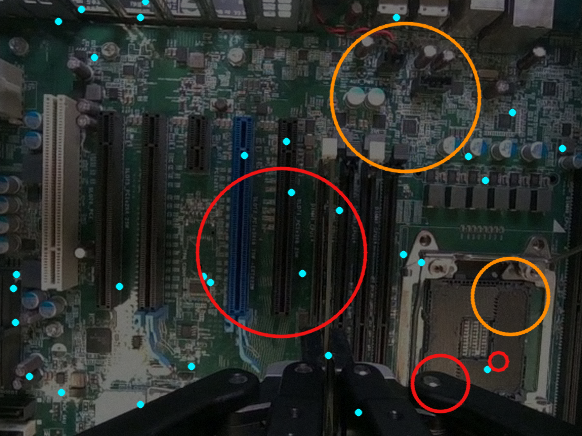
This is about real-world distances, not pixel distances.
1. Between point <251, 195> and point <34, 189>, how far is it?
roughly 10.0 cm
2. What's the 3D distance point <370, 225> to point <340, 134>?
roughly 4.4 cm
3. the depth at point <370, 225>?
roughly 18.8 cm
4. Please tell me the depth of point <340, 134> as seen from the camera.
roughly 18.7 cm
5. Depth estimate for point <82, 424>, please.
roughly 18.9 cm
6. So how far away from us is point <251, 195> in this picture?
roughly 18.7 cm
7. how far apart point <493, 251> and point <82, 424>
roughly 21.5 cm
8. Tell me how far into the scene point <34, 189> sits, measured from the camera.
roughly 18.4 cm
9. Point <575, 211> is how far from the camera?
roughly 19.4 cm
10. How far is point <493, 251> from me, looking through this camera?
roughly 19.4 cm
